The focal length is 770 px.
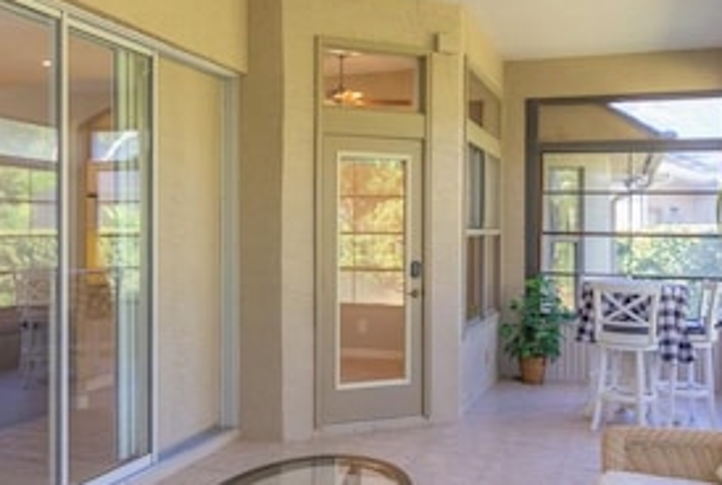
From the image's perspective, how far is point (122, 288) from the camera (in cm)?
408

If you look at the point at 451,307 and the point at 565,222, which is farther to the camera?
the point at 565,222

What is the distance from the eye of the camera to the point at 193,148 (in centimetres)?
473

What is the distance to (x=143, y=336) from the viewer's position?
13.9 ft

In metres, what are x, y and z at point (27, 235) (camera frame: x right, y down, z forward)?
(-1.59, -0.03, 3.58)

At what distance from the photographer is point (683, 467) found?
3.00m

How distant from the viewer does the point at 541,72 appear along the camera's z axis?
7413 mm

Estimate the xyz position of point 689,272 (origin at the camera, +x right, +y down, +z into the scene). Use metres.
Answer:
(2.90, 0.30, 7.08)

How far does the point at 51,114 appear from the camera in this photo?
355cm

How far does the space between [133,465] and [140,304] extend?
2.91 ft

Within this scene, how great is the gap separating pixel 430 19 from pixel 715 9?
6.75ft

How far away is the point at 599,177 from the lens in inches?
290

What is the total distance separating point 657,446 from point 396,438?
2.28 meters

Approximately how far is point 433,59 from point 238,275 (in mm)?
2046

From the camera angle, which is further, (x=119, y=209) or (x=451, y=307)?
(x=451, y=307)

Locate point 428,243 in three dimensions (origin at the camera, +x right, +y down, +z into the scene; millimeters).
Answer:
(458, 26, 5501)

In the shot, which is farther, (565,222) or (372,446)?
(565,222)

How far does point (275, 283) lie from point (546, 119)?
145 inches

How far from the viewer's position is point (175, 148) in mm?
4522

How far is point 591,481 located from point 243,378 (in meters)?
2.22

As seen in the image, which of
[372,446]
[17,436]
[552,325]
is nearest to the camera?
[17,436]

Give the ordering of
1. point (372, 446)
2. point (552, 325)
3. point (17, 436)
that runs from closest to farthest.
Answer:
point (17, 436)
point (372, 446)
point (552, 325)

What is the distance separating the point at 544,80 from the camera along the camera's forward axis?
740 cm
